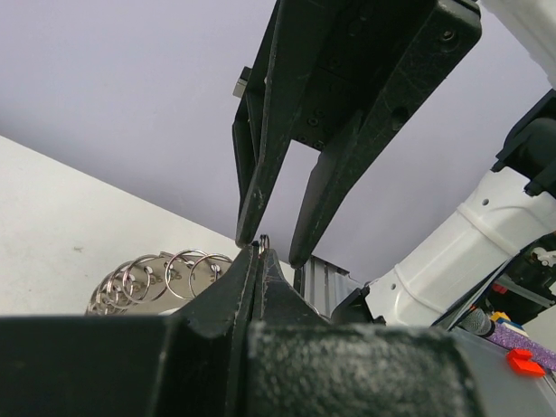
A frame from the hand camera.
In three-dimensional space, how far apart are the point at 313,188 and the point at 309,233 in inches? Just the number.
1.1
what's the real distance the point at 524,289 to the point at 230,322
In inches, please. Just the number.
55.2
How big is the depth gap between the point at 541,284 and the point at 309,233 in inches? Just the number.
40.8
Distance from the point at 94,74 to the point at 541,284 in inches? Just the number.
56.2
